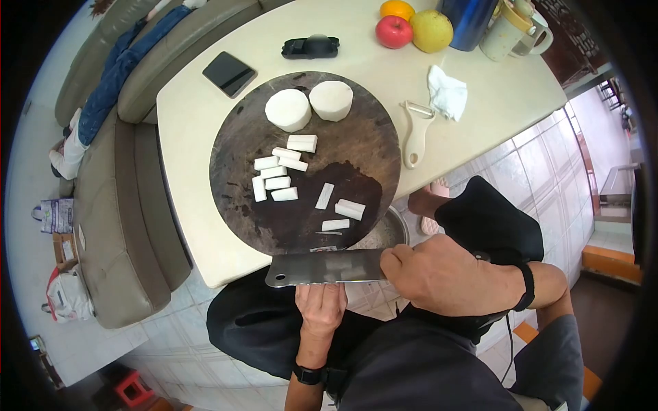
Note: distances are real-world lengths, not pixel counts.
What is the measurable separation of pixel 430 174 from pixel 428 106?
12.6 centimetres

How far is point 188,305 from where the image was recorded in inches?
36.12

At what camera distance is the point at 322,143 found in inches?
11.78

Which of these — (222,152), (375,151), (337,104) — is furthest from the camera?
(222,152)

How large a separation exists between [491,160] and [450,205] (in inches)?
22.61

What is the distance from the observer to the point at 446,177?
0.737 meters

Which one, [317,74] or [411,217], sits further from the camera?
[411,217]

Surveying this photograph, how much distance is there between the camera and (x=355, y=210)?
29.0cm

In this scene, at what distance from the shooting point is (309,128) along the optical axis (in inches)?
11.81

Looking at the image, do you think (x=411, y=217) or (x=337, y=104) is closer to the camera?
(x=337, y=104)

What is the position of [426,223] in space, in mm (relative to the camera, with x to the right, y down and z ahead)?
(384, 27, 754)

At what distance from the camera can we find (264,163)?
297 mm

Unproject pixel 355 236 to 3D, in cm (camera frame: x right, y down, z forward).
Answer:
(3.9, 2.7, 29.3)

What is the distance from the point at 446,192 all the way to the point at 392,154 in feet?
1.849

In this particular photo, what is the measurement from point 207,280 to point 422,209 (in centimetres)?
57.9

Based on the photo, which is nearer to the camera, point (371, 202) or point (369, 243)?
point (371, 202)

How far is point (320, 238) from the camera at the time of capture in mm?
300

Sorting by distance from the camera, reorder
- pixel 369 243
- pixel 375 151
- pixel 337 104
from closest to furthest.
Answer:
1. pixel 337 104
2. pixel 375 151
3. pixel 369 243

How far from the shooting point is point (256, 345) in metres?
0.278

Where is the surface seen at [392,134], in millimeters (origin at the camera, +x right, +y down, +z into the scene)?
(95, -122, 283)

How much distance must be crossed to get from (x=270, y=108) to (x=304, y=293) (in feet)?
0.867

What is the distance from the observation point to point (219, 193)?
0.320 meters

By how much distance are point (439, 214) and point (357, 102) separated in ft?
1.085
